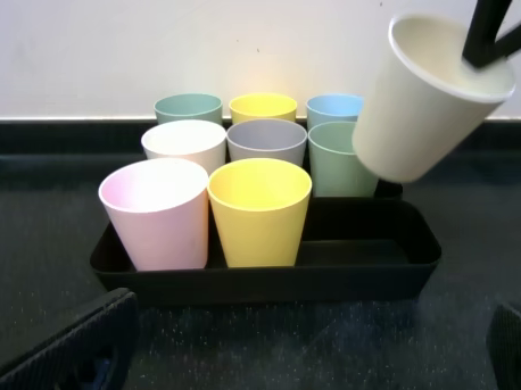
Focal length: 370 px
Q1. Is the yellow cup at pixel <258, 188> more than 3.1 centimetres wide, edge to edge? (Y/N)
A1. Y

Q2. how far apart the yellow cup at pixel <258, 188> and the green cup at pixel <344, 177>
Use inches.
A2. 3.1 inches

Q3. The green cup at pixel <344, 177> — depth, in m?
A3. 0.326 metres

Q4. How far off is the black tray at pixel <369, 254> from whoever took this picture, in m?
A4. 0.335 metres

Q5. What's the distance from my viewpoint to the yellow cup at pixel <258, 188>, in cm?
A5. 29.9 centimetres

